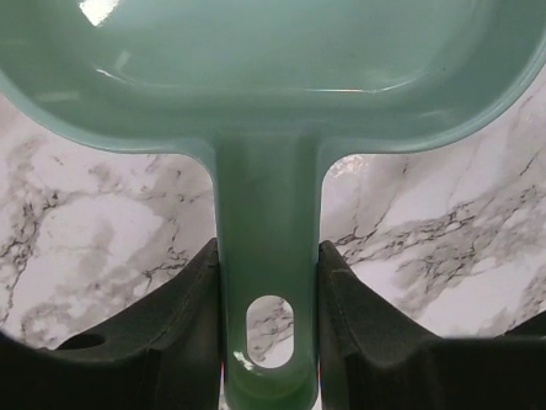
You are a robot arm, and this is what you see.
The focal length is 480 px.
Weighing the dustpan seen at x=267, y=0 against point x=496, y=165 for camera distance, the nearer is the dustpan seen at x=267, y=0.
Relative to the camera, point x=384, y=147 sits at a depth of 0.11 meters.
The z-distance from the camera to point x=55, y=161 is 0.25 meters.
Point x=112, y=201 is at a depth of 0.26 meters.
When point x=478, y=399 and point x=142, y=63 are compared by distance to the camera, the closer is point x=478, y=399.
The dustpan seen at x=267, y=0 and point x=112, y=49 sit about 0.04 meters from each other.
